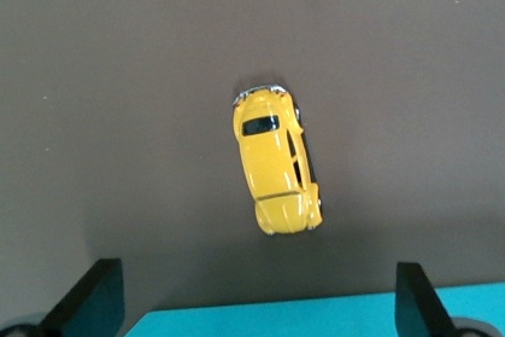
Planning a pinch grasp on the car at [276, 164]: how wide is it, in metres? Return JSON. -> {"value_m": 0.048}
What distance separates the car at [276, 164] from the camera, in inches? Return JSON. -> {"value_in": 12.4}
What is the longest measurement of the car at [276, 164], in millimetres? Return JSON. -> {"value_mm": 106}
